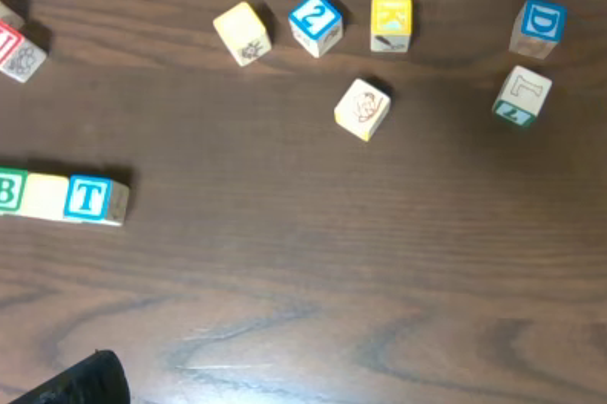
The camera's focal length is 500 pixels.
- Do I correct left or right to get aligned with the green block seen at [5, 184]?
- left
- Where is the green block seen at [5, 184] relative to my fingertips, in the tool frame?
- 0.256 m left, then 0.064 m down, then 0.248 m forward
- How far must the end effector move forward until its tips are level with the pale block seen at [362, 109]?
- 0.285 m
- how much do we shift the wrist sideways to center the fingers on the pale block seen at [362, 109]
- 0.005 m left
